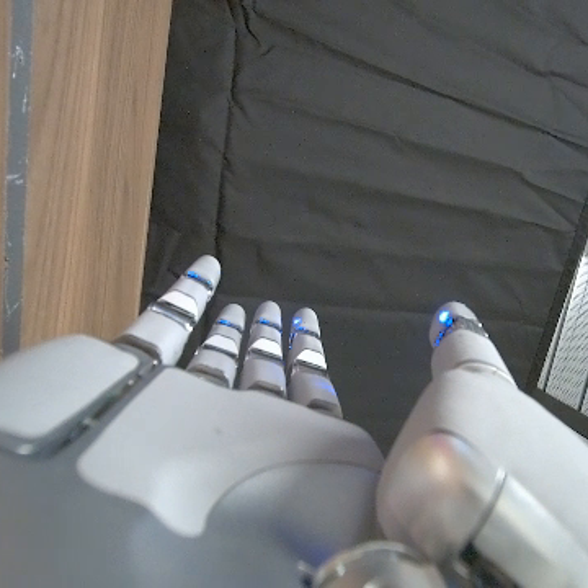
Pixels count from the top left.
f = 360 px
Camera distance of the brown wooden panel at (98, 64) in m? 0.289
